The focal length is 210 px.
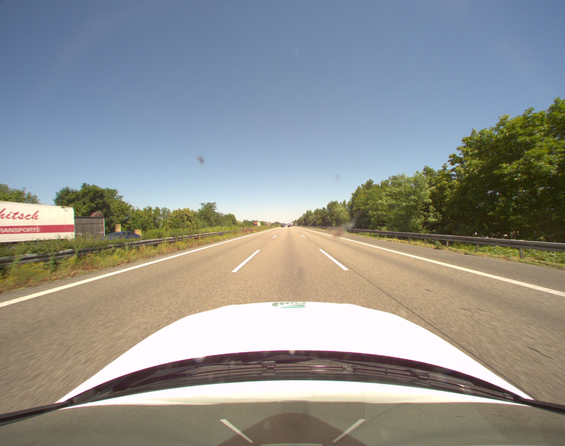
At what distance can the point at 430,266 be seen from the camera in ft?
24.4

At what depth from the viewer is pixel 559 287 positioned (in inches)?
192

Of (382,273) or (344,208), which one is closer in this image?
(382,273)

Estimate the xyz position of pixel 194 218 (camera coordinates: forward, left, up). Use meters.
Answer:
(79.27, 34.37, 1.26)

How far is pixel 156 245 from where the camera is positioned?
535 inches

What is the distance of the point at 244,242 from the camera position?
18768mm

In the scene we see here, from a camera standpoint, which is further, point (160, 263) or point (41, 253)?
point (160, 263)

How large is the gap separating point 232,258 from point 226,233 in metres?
18.9

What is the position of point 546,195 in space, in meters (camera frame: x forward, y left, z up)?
(12.06, -14.81, 1.46)

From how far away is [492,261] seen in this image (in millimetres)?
8272

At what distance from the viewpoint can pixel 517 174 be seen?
11.8 metres

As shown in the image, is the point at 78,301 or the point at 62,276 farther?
the point at 62,276

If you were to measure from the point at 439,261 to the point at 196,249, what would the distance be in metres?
13.5

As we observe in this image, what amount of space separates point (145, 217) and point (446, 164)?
53.1 metres

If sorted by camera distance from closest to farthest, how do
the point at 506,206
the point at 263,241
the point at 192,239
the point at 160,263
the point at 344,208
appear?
the point at 160,263 → the point at 506,206 → the point at 192,239 → the point at 263,241 → the point at 344,208

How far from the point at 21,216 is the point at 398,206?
107 feet

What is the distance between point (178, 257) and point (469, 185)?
68.3ft

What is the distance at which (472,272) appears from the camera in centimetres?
651

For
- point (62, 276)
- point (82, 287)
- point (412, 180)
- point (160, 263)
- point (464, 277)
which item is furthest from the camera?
point (412, 180)

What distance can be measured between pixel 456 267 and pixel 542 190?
1067 cm

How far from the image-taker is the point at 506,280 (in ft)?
18.0

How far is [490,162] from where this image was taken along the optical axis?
44.4 feet

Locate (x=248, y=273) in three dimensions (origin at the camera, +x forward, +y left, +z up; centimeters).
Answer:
(672, 122, -162)
